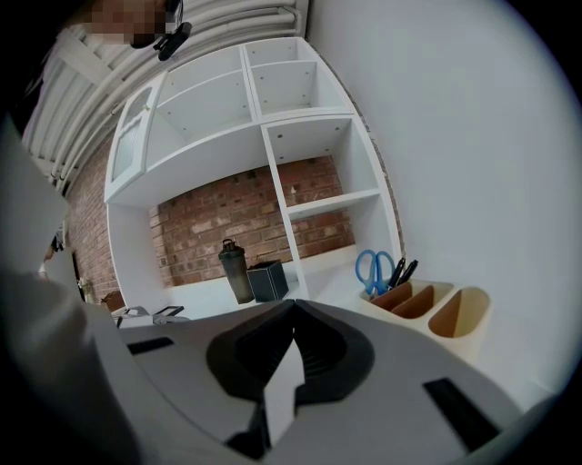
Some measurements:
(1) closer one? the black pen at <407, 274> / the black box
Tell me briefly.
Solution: The black pen sits closer.
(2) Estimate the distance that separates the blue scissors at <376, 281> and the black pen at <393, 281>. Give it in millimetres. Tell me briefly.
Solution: About 30 mm apart.
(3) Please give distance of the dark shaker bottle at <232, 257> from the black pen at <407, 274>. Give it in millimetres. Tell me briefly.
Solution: ~449 mm
